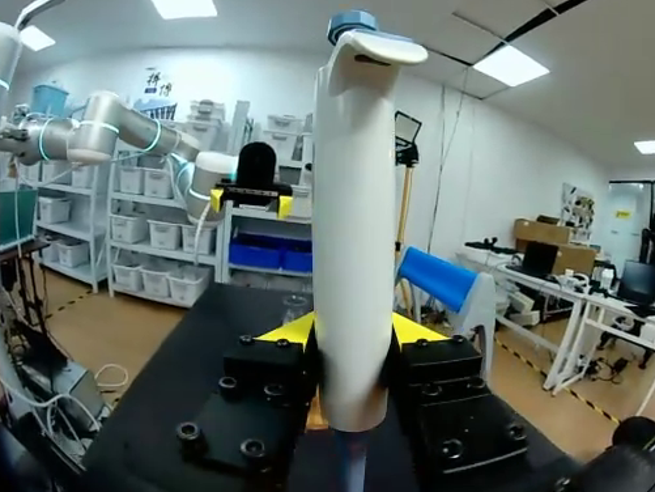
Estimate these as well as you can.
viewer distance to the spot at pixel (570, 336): 1.21 m
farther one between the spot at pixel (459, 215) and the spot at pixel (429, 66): the spot at pixel (459, 215)
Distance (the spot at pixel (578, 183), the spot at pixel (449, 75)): 3.18 m
